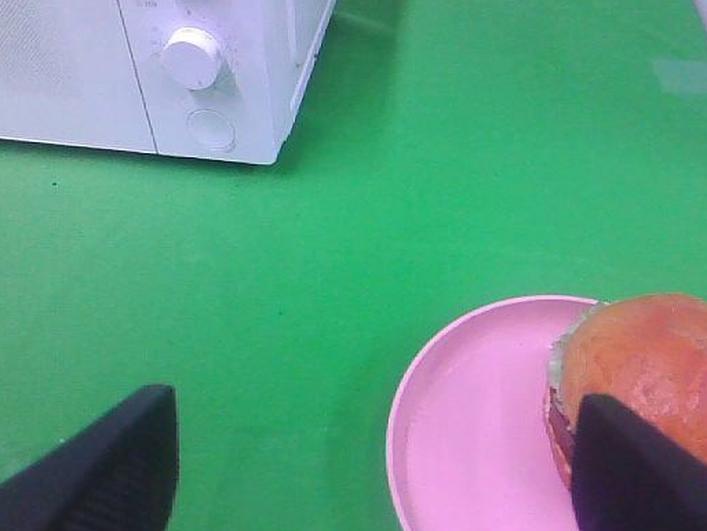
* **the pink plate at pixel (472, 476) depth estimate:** 37.0 cm
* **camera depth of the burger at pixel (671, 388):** 28.2 cm
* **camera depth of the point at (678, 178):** 53.1 cm
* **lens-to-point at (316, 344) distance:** 43.0 cm
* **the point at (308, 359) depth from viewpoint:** 42.3 cm
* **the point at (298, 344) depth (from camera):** 43.0 cm
